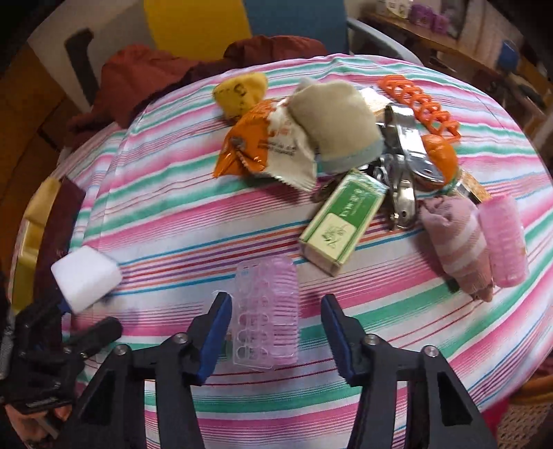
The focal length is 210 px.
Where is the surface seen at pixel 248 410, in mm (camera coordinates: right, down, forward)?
(-19, 119, 115)

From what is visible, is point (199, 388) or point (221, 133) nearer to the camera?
point (199, 388)

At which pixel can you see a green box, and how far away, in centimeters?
(342, 221), 12.8 centimeters

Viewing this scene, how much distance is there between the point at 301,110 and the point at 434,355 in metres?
0.164

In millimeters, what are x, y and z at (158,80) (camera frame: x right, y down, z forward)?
(-226, -310, 274)

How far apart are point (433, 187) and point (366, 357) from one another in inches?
6.37

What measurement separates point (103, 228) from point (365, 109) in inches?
11.43

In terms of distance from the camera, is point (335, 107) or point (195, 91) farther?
point (195, 91)

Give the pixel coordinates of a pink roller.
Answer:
(505, 242)

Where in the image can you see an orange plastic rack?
[418,102]

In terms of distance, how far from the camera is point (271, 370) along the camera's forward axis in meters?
0.125

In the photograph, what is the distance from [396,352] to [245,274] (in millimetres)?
95

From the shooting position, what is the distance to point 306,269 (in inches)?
5.87

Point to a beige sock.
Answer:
(335, 128)

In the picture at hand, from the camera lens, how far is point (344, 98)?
118 millimetres

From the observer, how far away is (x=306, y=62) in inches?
10.28

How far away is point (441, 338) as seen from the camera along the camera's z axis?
0.111 metres

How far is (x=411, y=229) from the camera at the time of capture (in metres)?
0.146

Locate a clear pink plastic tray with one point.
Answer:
(265,314)

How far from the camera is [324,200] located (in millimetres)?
167

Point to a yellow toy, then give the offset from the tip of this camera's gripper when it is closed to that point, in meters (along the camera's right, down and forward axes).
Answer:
(241,92), offset (-0.037, -0.195, 0.054)

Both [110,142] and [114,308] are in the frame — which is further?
[110,142]

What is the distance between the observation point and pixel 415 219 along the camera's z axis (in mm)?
143
